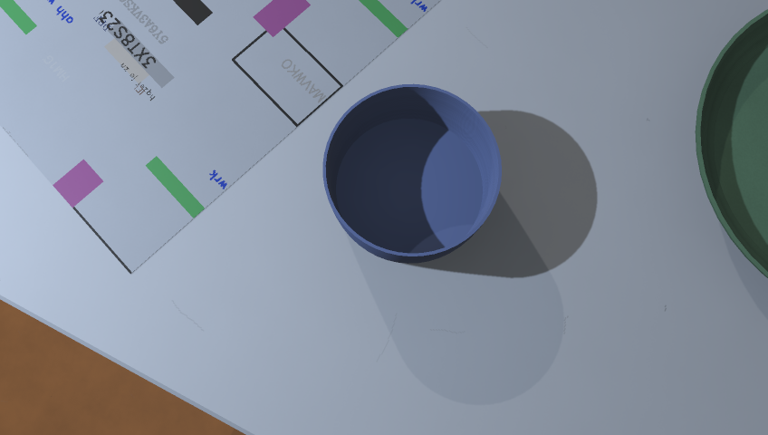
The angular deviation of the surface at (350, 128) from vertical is 3°.
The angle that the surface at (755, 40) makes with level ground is 39°.
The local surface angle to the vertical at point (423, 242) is 90°.
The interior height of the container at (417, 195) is 0.032 m.
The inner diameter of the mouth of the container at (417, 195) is 0.069 m.
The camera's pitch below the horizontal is 78°.
